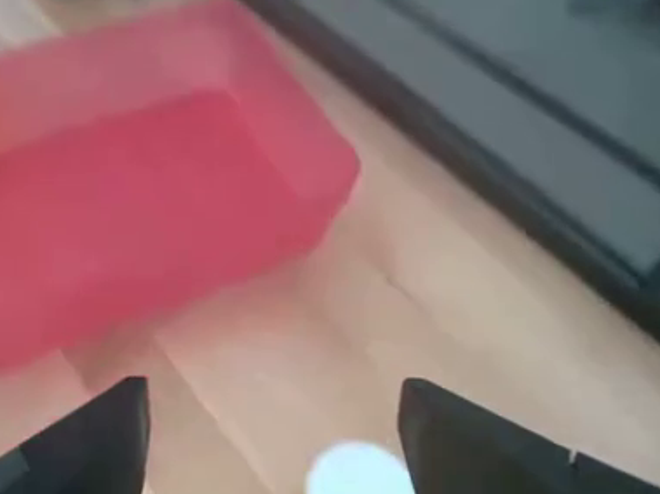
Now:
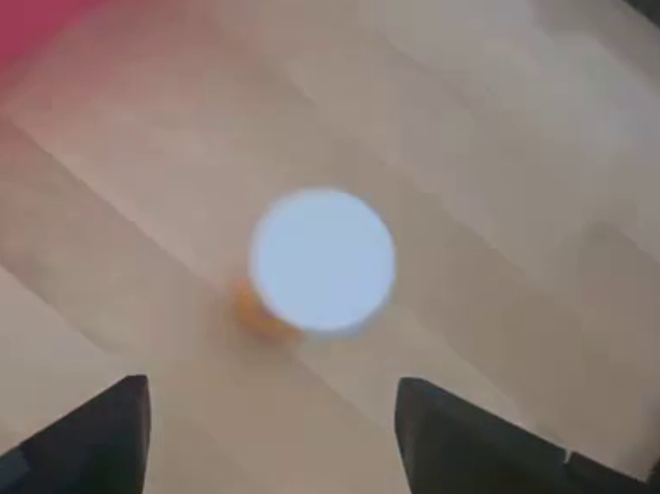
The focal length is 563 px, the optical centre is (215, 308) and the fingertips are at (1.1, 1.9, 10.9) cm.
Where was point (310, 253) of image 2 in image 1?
[350, 488]
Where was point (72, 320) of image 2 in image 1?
out of view
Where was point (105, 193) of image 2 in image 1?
[213, 411]
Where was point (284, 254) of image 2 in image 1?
[330, 485]
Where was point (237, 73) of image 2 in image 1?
[328, 343]
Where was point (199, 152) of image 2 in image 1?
[288, 394]
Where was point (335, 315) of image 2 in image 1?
out of view
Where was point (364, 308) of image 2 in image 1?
out of view
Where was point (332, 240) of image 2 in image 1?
[368, 482]
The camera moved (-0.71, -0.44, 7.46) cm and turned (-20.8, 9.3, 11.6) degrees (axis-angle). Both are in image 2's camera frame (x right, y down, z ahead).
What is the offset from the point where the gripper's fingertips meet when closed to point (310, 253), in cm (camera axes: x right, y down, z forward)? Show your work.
Same point in image 1: (350, 488)
Lens distortion: small
Without the rotation = (350, 488) rotated by (20.8, -9.3, -11.6) degrees = (264, 257)
Disparity in x = 264 - 310 = -46 px
Pixels from centre = 264 - 215 = 49 px
Depth = (focal length * move right - pixels from centre * move ahead) / disparity = (563 * (-0.71) - 49 * 7.46) / (-46) = (-399.73 - 365.54) / (-46) = -765.27 / (-46) = 16.6 cm
Right of the camera = (x - centre x) * depth / focal length = (310 - 215) * 16.6 / 563 = 2.8 cm
Down from the camera = (y - centre y) * depth / focal length = (253 - 308) * 16.6 / 563 = -1.6 cm
Offset = (right, down, depth) - fingertips = (2.8, -1.6, 16.6) - (1.1, 1.9, 10.9) = (1.7, -3.5, 5.7) cm
Between the fingers? no
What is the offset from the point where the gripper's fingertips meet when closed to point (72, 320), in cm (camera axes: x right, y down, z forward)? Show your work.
Same point in image 1: out of view, so can't triangulate
Estimated depth: about 21.8 cm
Right of the camera = (x - centre x) * depth / focal length = (72 - 215) * 21.8 / 563 = -5.5 cm
Down from the camera = (y - centre y) * depth / focal length = (320 - 308) * 21.8 / 563 = 0.5 cm
Offset = (right, down, depth) - fingertips = (-5.5, 0.5, 21.8) - (1.1, 1.9, 10.9) = (-6.6, -1.4, 10.9) cm
Between the fingers? no
